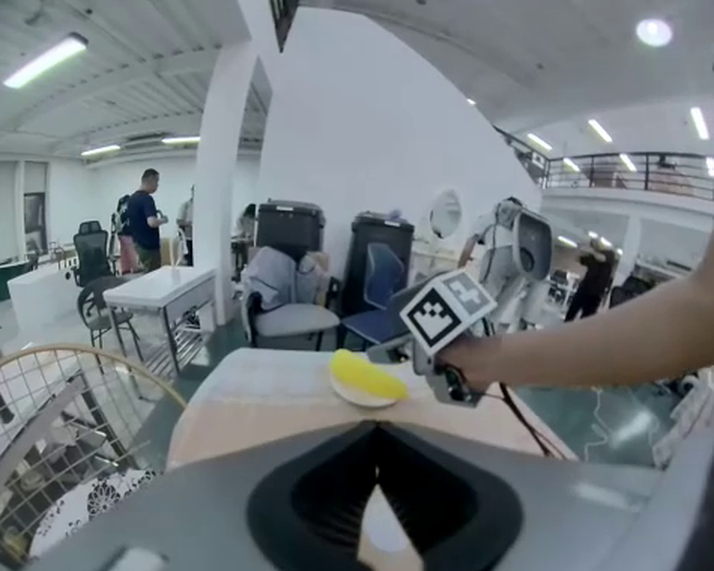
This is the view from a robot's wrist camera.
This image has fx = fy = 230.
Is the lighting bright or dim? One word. Bright
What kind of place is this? It's a large indoor workspace with white walls, desks and chairs.
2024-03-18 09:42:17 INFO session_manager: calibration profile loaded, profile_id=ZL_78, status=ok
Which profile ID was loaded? ZL_78
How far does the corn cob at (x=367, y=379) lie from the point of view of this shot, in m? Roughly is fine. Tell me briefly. Depth: 0.4 metres.
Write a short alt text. Hand holding a marker-tagged device in a workshop
